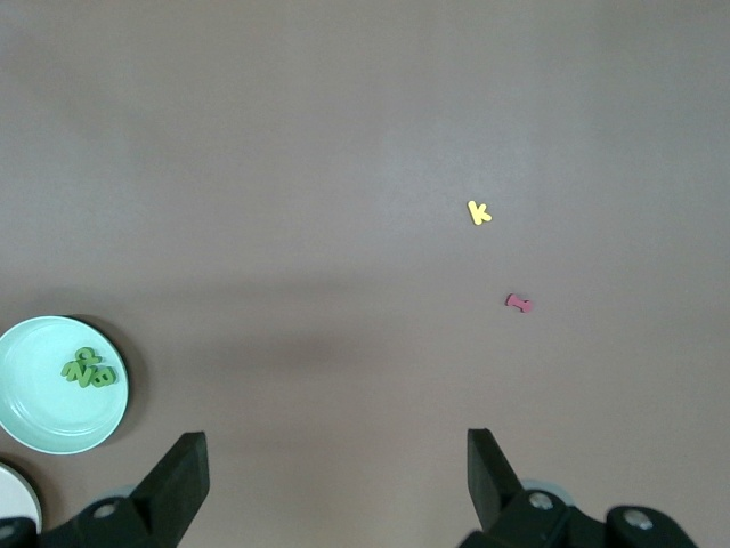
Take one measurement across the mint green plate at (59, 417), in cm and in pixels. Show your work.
Physical span ≈ 19.5 cm
Opposite edges: (64, 317), (64, 453)
Span in the image = 453 − 317 = 136 px
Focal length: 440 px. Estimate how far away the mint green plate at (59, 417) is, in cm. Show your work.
Distance = focal length × physical span ÷ span in the image = 440 × 19.5 ÷ 136 = 63.1 cm
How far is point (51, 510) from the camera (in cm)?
65.9
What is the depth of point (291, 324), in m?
0.618
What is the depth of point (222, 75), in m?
0.580
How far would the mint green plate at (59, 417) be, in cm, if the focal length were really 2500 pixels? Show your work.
Distance = focal length × physical span ÷ span in the image = 2500 × 19.5 ÷ 136 = 358.5 cm
